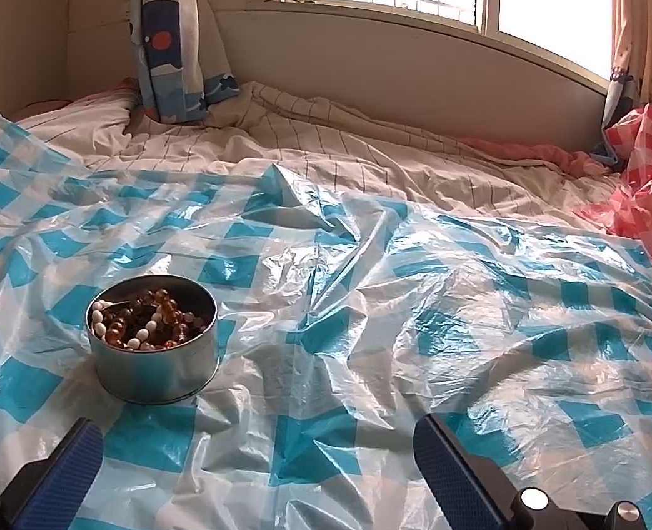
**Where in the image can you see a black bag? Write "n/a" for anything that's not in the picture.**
n/a

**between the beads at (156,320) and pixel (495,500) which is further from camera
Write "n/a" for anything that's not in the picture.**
Of the beads at (156,320) and pixel (495,500), the one sitting further away is the beads at (156,320).

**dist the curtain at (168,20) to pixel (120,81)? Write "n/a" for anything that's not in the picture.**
The 3D distance between the curtain at (168,20) and pixel (120,81) comes to 24.9 centimeters.

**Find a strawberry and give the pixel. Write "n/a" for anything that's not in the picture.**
n/a

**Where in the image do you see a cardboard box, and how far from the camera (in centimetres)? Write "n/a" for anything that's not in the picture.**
n/a

